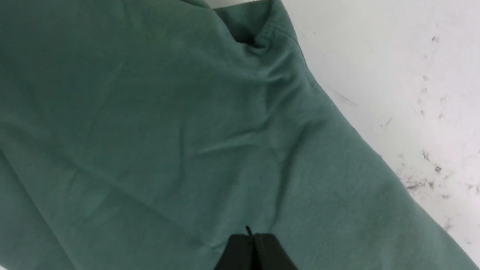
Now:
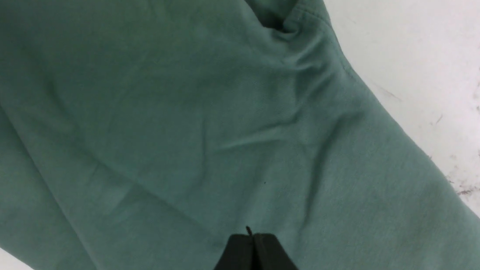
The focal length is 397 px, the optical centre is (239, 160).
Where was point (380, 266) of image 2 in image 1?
[341, 258]
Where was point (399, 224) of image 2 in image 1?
[357, 218]
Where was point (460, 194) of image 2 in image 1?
[407, 189]
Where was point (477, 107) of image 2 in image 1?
[421, 111]
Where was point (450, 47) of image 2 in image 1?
[397, 58]
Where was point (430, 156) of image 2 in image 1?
[382, 157]
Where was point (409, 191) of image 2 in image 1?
[365, 188]
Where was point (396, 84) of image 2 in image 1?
[351, 92]
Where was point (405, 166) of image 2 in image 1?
[361, 166]
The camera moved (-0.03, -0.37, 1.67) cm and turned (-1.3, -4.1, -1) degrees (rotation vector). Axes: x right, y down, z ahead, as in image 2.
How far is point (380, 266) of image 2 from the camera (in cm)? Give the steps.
Same point in image 1: (341, 258)
Lens distortion: small
With the camera's turn undone = (341, 258) rotated by (1.3, 4.1, 1) degrees = (370, 252)
Parallax in y = 252 - 266 = -14 px
Pixels from centre = 252 - 160 = 92 px
Depth = (focal length · move down - pixels from centre · move ahead) / parallax = (397 · (-0.37) - 92 · 1.67) / (-14) = (-146.89 - 153.64) / (-14) = -300.53 / (-14) = 21.5 cm
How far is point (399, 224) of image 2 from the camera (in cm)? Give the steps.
Same point in image 1: (357, 218)
Lens distortion: small
With the camera's turn undone = (357, 218) rotated by (1.3, 4.1, 1) degrees = (387, 212)
Parallax in x = 387 - 399 = -12 px
Pixels from centre = 387 - 239 = 148 px
Depth = (focal length · move right - pixels from centre · move ahead) / parallax = (397 · (-0.03) - 148 · 1.67) / (-12) = (-11.91 - 247.16) / (-12) = -259.07 / (-12) = 21.6 cm
